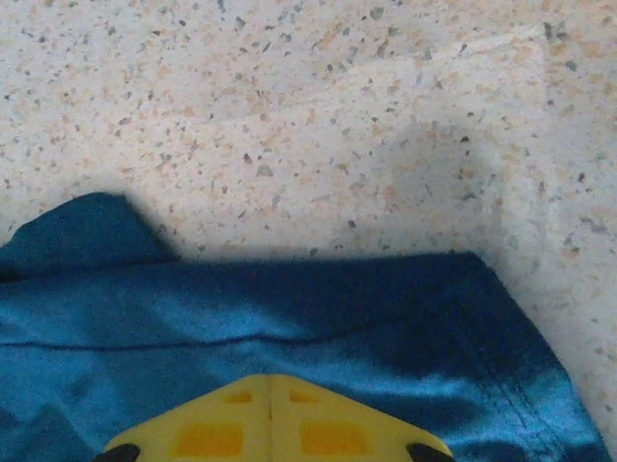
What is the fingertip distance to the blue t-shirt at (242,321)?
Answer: Roughly 0.035 m.
